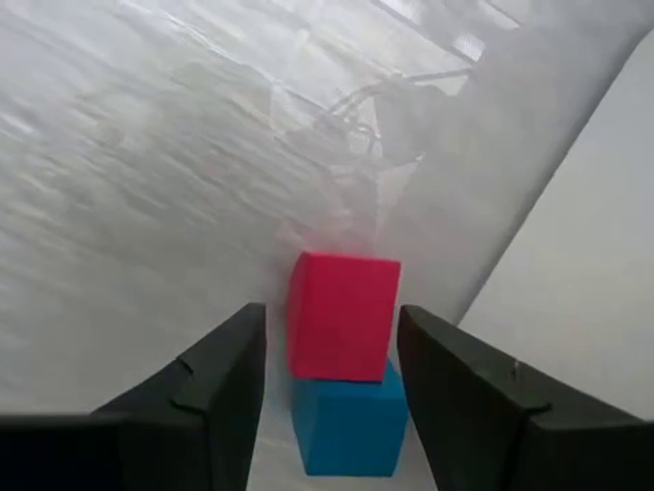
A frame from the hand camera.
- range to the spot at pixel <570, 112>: 0.15 m
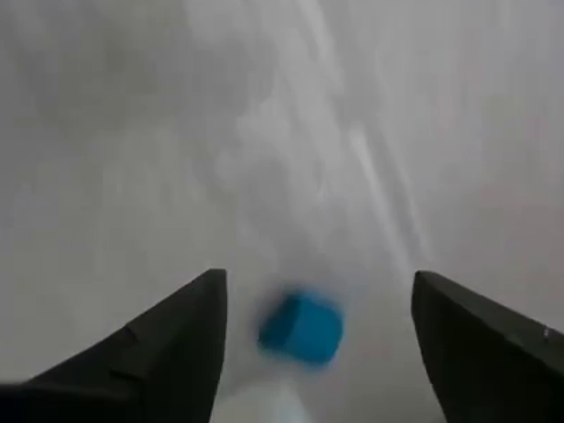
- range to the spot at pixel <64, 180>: 0.19 m
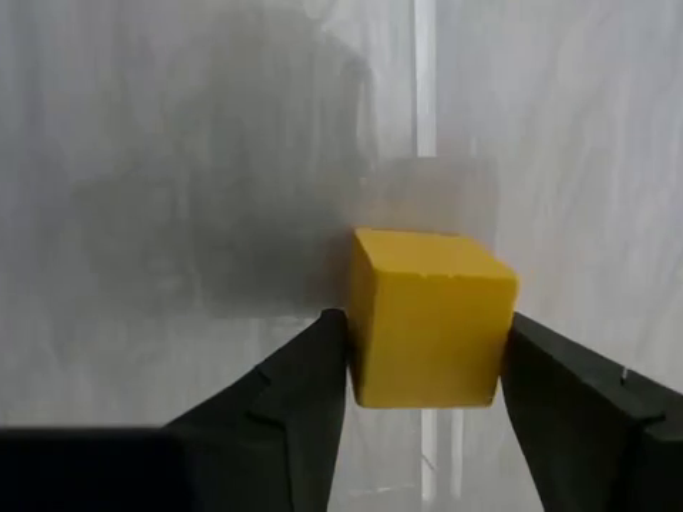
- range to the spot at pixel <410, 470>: 0.15 m
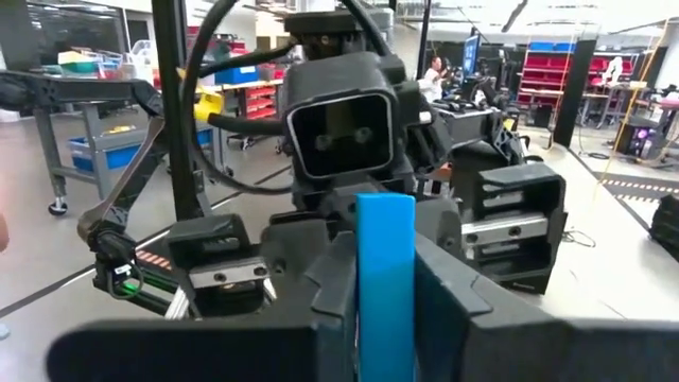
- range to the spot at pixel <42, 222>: 2.78 m
